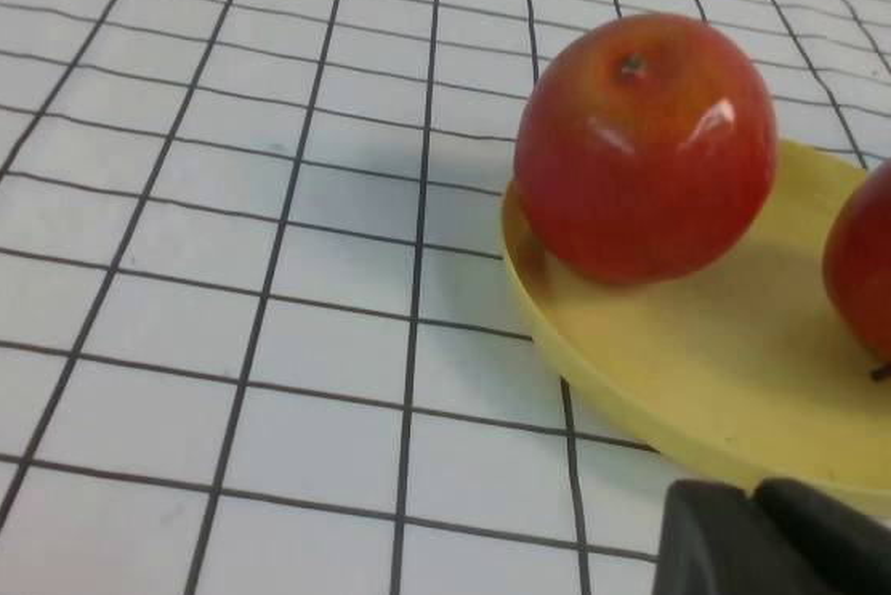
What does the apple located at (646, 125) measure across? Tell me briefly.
Around 8 cm, I'd say.
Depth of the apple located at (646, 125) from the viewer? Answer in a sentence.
Its depth is about 28 cm.
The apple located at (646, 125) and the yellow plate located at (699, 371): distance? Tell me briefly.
Straight line: 8 cm.
